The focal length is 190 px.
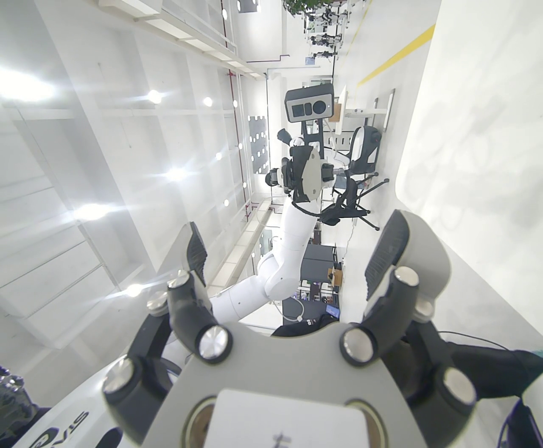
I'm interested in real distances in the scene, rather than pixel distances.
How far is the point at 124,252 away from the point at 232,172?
3.71 meters

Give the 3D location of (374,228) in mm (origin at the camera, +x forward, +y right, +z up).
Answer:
(2486, 1146, -248)

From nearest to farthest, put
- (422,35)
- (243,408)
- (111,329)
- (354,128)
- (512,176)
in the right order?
(243,408)
(512,176)
(422,35)
(354,128)
(111,329)

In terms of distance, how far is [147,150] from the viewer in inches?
148.38

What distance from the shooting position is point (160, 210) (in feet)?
13.29

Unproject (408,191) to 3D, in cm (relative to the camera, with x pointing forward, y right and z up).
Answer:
(44.8, 28.6, 4.2)

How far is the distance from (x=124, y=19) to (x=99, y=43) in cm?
76.4

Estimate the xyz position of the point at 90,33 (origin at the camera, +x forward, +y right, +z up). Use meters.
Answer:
(2.901, -3.056, 2.725)

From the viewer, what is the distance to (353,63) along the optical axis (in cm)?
440.2

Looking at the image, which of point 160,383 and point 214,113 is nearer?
point 160,383

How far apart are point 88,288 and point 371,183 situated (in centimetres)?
494.4

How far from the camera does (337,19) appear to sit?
14.908 feet

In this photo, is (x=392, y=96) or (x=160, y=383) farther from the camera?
(x=392, y=96)

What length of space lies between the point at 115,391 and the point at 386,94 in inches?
128.11

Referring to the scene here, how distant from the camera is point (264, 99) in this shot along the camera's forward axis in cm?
638.3

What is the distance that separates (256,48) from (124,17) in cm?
343.9

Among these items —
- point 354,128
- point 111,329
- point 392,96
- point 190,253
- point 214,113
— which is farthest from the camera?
point 214,113

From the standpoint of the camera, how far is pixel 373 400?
0.05 m

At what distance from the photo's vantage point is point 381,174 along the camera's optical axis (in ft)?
8.34

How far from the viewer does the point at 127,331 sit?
3765 mm

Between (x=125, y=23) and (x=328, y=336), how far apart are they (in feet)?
18.04

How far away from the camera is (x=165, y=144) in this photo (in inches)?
161.59
